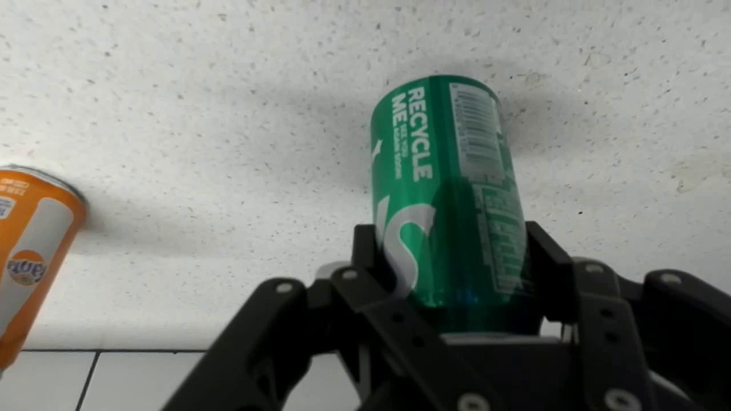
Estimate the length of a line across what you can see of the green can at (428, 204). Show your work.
Real span ≈ 5.3 cm
Edges: (372, 207), (519, 201)
Apparent span = √((519 - 372)² + (207 - 201)²) = 147 px
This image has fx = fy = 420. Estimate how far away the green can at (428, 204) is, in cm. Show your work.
Distance = focal length · real span / apparent span = 420 · 5.3 / 147 = 15.1 cm
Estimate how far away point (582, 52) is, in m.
0.192
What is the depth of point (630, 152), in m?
0.245
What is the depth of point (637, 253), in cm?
33.8
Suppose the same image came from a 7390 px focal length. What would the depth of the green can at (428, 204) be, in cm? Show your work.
Distance = focal length · real span / apparent span = 7390 · 5.3 / 147 = 266.4 cm
